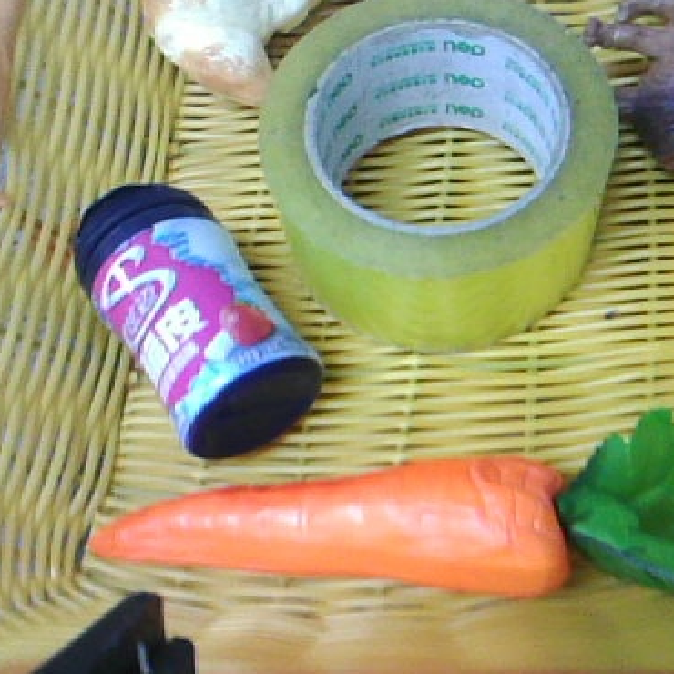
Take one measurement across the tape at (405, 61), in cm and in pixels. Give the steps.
Real size ≈ 10.4 cm
Edge pixels: (265, 170), (609, 170)
Apparent size = 609 − 265 = 344 px
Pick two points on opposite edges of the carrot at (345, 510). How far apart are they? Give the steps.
Real size ≈ 11.1 cm
Edge pixels: (182, 495), (563, 531)
Apparent size = √((563 − 182)² + (531 − 495)²) = 383 px
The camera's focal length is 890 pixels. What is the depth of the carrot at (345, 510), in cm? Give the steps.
Distance from the camera = focal length × real size / apparent size = 890 × 11.1 / 383 = 25.8 cm
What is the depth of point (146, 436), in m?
0.298
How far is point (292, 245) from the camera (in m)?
0.288
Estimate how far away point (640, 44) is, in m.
0.310
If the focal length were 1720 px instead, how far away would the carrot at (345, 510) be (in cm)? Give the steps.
Distance from the camera = focal length × real size / apparent size = 1720 × 11.1 / 383 = 49.8 cm
